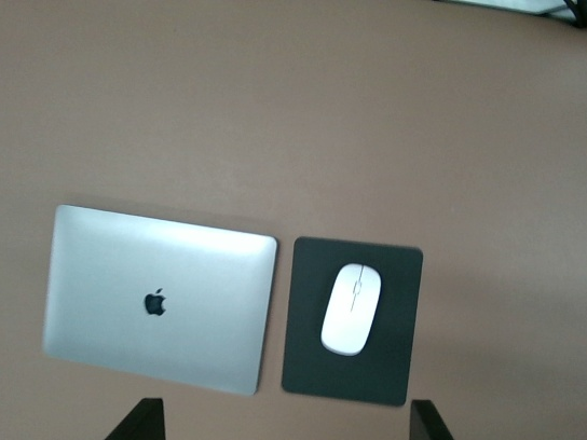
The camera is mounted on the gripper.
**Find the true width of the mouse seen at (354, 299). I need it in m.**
0.059 m

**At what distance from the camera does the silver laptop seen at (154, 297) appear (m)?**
0.557 m

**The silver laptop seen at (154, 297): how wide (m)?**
0.210 m

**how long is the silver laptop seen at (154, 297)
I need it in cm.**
30.7 cm

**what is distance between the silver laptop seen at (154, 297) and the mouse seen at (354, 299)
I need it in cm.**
26.5 cm

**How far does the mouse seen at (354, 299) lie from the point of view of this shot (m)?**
0.517 m

